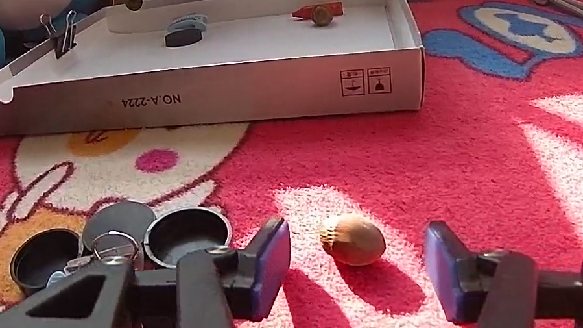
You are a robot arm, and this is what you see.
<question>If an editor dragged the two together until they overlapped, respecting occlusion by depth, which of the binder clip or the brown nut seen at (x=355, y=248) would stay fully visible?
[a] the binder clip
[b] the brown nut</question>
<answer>b</answer>
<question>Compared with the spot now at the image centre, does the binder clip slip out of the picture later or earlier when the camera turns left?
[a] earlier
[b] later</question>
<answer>b</answer>
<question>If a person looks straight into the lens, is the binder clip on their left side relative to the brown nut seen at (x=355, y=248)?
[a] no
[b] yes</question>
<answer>a</answer>
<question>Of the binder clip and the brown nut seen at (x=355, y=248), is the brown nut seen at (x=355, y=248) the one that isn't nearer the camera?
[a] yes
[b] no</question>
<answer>b</answer>
